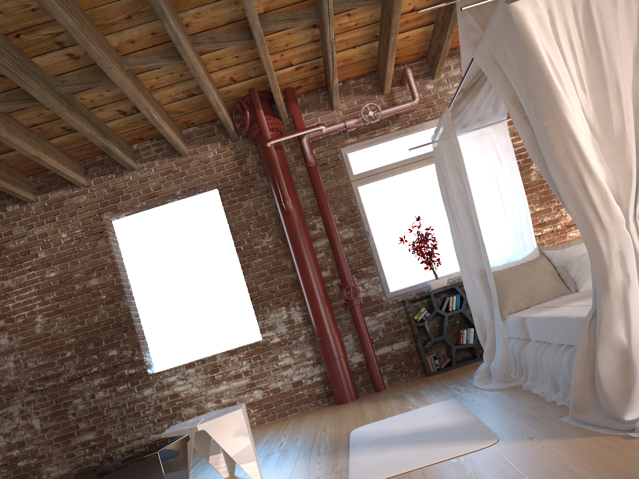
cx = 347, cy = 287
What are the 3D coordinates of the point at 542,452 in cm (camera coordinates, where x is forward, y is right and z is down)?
(252, 90, 76)

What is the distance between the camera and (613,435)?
8.09 ft

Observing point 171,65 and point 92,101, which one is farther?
point 92,101

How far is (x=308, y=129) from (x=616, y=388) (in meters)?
4.03

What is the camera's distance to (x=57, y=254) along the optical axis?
6.05 m

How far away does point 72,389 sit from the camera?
5.98 m

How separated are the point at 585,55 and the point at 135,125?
458 cm

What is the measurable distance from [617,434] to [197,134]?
17.2 feet

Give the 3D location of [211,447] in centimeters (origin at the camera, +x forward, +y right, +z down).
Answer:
(398, -97, 116)

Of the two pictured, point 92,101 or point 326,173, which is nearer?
point 92,101

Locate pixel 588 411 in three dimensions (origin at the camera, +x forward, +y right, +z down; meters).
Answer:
(2.71, 1.19, 0.62)

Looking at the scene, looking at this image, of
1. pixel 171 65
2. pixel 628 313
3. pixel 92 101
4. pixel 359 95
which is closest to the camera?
pixel 628 313

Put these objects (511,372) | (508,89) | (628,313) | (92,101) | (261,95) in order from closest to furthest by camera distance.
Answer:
(628,313) < (508,89) < (511,372) < (92,101) < (261,95)

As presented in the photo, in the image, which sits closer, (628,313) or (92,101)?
(628,313)

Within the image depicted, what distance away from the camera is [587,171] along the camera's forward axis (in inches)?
99.5

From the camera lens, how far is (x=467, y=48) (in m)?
3.87

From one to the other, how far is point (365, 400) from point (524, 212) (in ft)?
7.69

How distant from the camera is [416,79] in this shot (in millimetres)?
6157

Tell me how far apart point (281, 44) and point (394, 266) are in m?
2.54

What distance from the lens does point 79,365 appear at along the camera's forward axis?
5996 mm

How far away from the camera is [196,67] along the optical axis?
4.52 metres

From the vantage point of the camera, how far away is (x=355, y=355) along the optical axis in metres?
6.00

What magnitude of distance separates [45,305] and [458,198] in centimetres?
459
